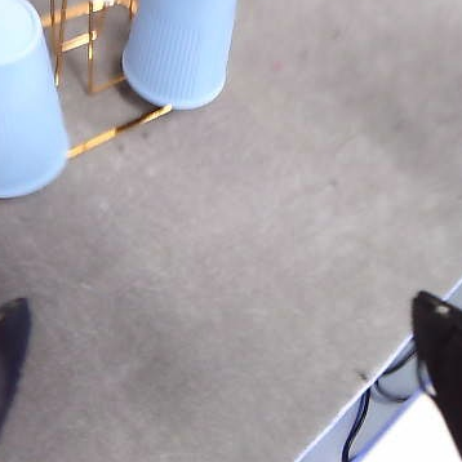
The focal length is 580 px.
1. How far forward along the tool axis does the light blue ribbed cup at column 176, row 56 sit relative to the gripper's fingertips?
~31.6 cm
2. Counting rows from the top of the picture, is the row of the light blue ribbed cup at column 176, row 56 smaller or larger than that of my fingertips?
smaller
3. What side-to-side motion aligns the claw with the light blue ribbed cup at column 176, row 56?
left: 3.2 cm
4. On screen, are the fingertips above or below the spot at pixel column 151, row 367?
above
